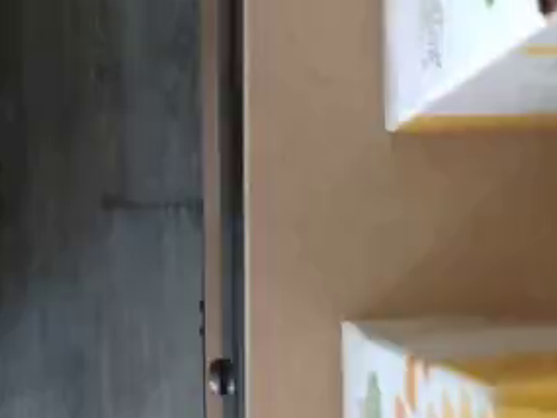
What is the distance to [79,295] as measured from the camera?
0.968 m

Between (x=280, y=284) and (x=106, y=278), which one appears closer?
(x=280, y=284)

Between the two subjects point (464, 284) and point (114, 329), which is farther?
point (114, 329)

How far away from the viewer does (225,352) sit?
302 mm

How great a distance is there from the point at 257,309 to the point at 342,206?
29mm

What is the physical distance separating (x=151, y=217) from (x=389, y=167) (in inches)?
29.00

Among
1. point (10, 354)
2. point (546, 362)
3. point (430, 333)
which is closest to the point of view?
point (546, 362)

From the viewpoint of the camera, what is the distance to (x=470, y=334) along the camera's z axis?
0.196 metres

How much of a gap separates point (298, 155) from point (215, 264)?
2.175 ft

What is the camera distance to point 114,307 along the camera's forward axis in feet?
3.183

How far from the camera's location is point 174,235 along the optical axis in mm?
978

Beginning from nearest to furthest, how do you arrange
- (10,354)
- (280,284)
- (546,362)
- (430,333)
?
(546,362)
(430,333)
(280,284)
(10,354)

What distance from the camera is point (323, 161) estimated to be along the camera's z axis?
0.252 m

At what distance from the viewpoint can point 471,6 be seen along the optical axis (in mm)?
171

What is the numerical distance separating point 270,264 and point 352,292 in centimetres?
1.8

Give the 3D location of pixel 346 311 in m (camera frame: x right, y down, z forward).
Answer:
(0.015, 0.022, 0.250)

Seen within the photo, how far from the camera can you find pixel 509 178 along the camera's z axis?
0.254m

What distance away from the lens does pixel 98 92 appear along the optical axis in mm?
980

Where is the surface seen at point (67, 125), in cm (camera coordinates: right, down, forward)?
(-17.6, -6.9, 97.6)

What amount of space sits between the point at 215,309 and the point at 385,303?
65.9 centimetres

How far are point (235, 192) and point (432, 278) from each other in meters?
0.053

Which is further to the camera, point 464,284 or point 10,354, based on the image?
point 10,354

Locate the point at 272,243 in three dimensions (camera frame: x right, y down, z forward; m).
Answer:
(-0.001, 0.007, 0.250)
